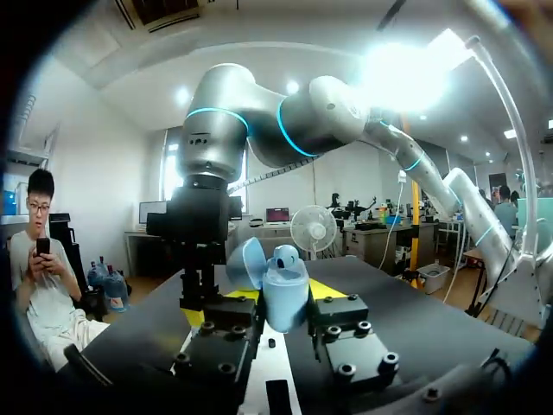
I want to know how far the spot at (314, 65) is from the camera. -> 1.58 m
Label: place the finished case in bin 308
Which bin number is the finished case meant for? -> The finished case should go in bin 308.
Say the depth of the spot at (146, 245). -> 2.27 m
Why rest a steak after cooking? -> Resting lets the juices settle so less runs out when it is cut.
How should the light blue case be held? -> Gently, by its lower body
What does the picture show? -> It shows a wide-angle view of a robot gripper with a small light blue case in a lab-like room.
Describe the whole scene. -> A gripper is at work over a dark table, with a light blue, rounded case standing open between its jaws. Silver robot arms with glowing blue rings stretch across the bright room. A person in glasses sits on the left looking at a phone, and a white fan and cluttered desks are in the background.
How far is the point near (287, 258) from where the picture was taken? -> 0.10 m
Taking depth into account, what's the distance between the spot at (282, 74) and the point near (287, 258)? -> 2.36 m
